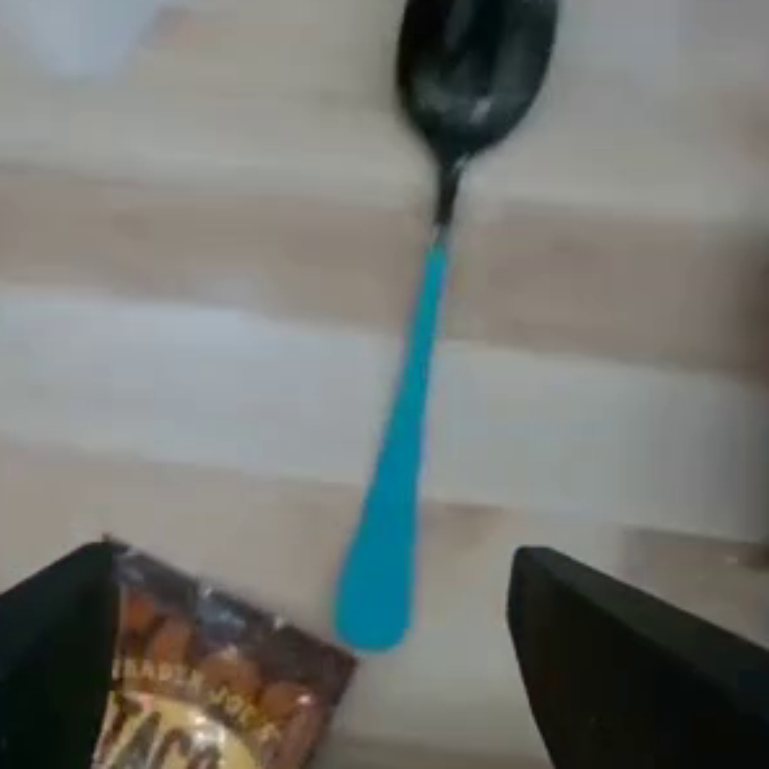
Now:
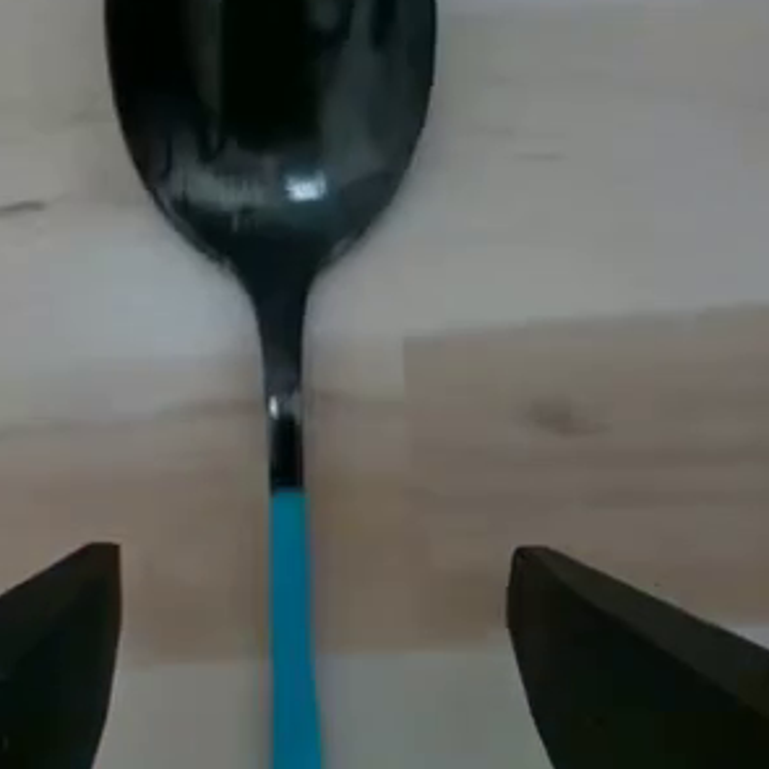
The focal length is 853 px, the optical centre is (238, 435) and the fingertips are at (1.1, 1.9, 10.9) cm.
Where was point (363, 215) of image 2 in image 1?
[502, 127]
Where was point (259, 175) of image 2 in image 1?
[458, 98]
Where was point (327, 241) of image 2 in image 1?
[482, 136]
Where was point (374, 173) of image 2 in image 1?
[511, 107]
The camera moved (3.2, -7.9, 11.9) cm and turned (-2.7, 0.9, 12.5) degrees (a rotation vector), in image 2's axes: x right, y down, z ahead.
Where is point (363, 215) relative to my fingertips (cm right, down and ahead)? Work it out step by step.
Same point in image 1: (502, 127)
Lens distortion: small
With the camera's turn undone = (502, 127) rotated by (2.7, -0.9, -12.5) degrees = (414, 33)
Parallax in y = 33 - 215 = -182 px
Pixels from centre = 33 - 435 = -402 px
Depth = (focal length * move down - pixels from centre * move ahead) / parallax = (853 * (-7.9) - (-402) * 11.9) / (-182) = (-6738.7 - (-4783.8)) / (-182) = -1954.9 / (-182) = 10.7 cm
Right of the camera = (x - centre x) * depth / focal length = (363 - 238) * 10.7 / 853 = 1.6 cm
Down from the camera = (y - centre y) * depth / focal length = (215 - 435) * 10.7 / 853 = -2.8 cm
Offset = (right, down, depth) - fingertips = (1.6, -2.8, 10.7) - (1.1, 1.9, 10.9) = (0.5, -4.7, -0.2) cm
Would the fingertips close on that exact spot? no
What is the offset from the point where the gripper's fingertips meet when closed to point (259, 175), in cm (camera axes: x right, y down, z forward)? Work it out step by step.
Same point in image 1: (458, 98)
Lens distortion: small
With the camera's turn undone = (458, 98) rotated by (2.7, -0.9, -12.5) degrees = (365, 13)
Parallax in y = 13 - 175 = -162 px
Pixels from centre = 13 - 435 = -422 px
Depth = (focal length * move down - pixels from centre * move ahead) / parallax = (853 * (-7.9) - (-422) * 11.9) / (-162) = (-6738.7 - (-5021.8)) / (-162) = -1716.9 / (-162) = 10.6 cm
Right of the camera = (x - centre x) * depth / focal length = (259 - 238) * 10.6 / 853 = 0.3 cm
Down from the camera = (y - centre y) * depth / focal length = (175 - 435) * 10.6 / 853 = -3.2 cm
Offset = (right, down, depth) - fingertips = (0.3, -3.2, 10.6) - (1.1, 1.9, 10.9) = (-0.8, -5.1, -0.3) cm
Would the fingertips close on that exact spot? no
